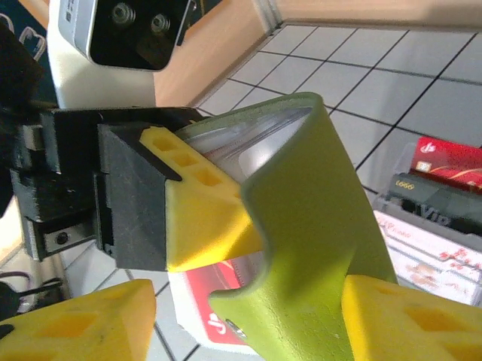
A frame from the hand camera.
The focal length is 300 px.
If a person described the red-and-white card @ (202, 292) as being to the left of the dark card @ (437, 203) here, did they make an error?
no

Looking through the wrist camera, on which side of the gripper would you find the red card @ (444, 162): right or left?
right

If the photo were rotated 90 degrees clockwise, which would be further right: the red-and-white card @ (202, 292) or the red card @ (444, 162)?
the red card

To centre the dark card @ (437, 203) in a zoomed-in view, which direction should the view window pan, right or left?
right

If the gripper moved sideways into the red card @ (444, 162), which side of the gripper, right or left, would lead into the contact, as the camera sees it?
right

